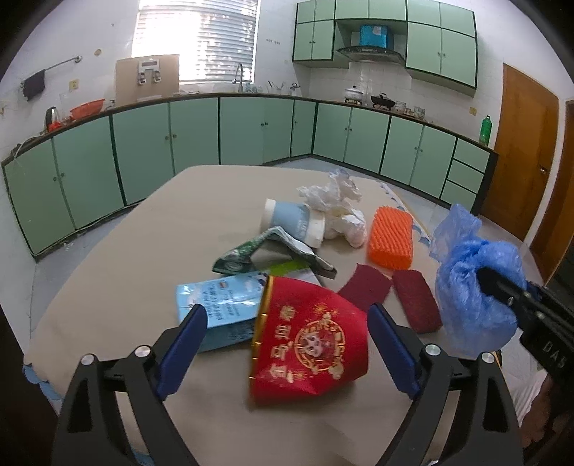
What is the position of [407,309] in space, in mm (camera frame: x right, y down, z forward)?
(120, 66, 189)

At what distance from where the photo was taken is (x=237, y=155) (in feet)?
5.992

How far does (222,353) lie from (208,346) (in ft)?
0.046

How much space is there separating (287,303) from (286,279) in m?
0.017

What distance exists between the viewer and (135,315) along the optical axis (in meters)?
0.168

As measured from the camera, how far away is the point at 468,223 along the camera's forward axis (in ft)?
0.470

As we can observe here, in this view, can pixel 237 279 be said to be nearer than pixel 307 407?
No

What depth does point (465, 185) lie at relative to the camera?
153.9 cm

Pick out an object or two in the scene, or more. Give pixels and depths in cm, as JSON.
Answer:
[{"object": "red cup", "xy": [312, 341], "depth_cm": 13.6}]

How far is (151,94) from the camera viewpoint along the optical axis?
3.680ft

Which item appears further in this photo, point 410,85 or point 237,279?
point 410,85

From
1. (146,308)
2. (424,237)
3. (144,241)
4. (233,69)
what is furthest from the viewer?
(233,69)

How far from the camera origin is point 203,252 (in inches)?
10.05

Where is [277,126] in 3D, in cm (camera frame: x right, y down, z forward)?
(-10.7, -118.9, 199.6)

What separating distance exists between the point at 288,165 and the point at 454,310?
2.311 m

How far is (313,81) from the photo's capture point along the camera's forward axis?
256.7cm

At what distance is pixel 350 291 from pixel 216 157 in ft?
5.868

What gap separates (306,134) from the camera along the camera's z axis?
239.0 cm
